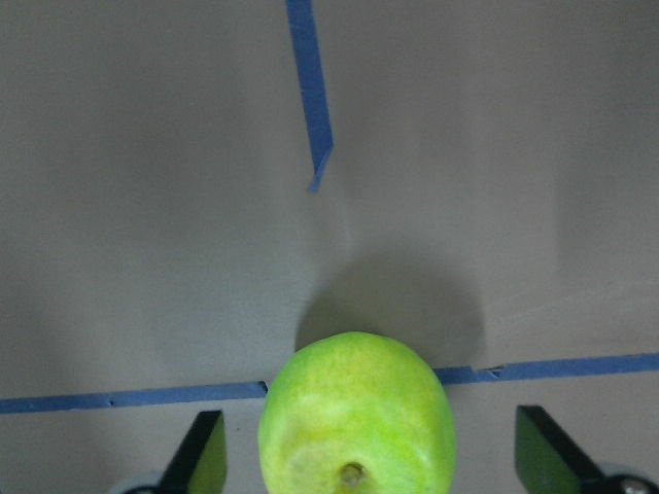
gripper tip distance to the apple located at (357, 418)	19 millimetres
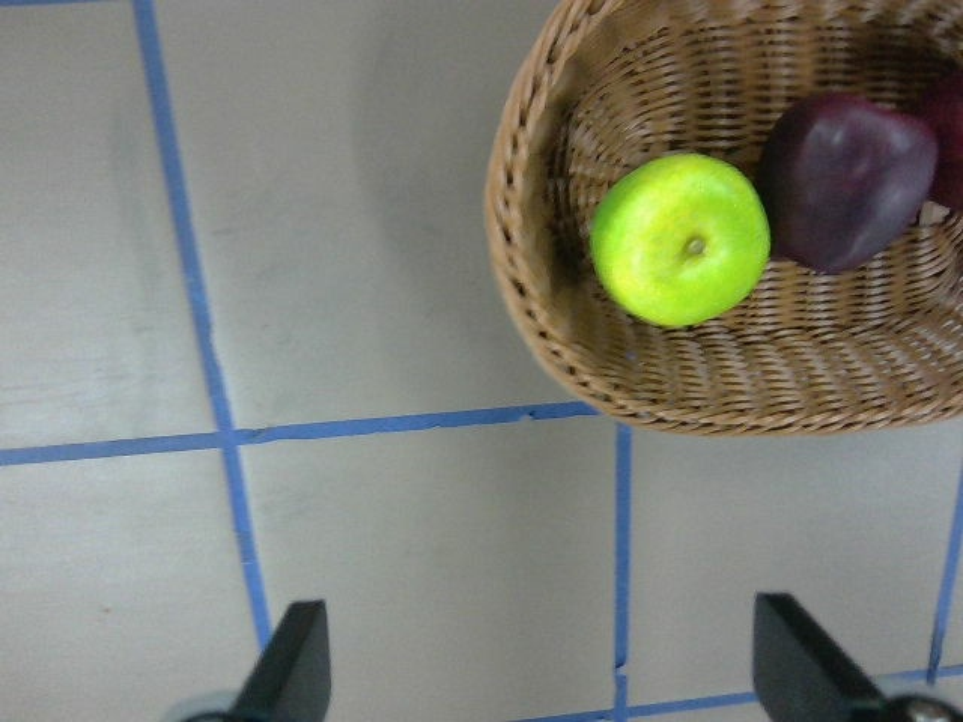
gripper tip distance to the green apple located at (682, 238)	209 millimetres
